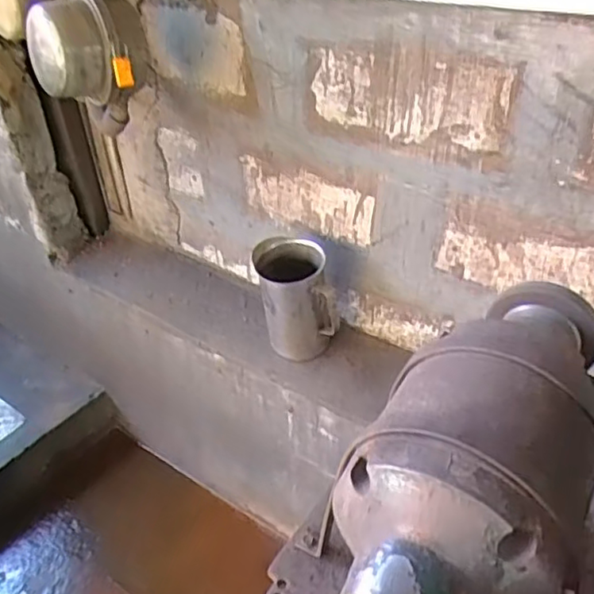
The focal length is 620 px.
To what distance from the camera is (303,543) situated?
59.9 cm

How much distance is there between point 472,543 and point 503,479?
0.140 ft

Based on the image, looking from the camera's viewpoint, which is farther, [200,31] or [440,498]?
[200,31]

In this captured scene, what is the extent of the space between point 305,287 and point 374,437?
2.203 ft

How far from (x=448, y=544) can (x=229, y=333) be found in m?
0.963

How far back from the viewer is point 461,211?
0.980 meters

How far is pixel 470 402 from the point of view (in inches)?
16.75

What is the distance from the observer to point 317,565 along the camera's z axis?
583 millimetres

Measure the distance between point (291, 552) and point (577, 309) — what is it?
35.0 cm

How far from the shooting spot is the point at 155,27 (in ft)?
3.866

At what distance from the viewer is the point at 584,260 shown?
35.34 inches

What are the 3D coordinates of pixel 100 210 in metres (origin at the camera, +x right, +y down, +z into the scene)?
(-0.493, -0.218, 1.566)

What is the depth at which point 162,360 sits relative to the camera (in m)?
1.439

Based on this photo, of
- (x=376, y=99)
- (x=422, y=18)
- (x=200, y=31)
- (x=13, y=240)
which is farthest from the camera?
(x=13, y=240)

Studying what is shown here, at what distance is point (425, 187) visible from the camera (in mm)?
1002

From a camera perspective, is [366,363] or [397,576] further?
[366,363]

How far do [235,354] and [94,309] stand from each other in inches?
19.42

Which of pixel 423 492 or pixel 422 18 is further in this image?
pixel 422 18

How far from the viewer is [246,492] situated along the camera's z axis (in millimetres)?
1522

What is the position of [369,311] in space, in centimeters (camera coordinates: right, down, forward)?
(14.1, 2.9, 121.2)

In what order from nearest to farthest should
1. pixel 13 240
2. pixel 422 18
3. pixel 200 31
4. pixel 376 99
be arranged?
pixel 422 18
pixel 376 99
pixel 200 31
pixel 13 240

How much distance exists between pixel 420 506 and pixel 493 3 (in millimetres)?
644

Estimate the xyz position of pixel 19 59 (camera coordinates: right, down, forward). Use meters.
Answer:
(-0.580, -0.496, 1.306)
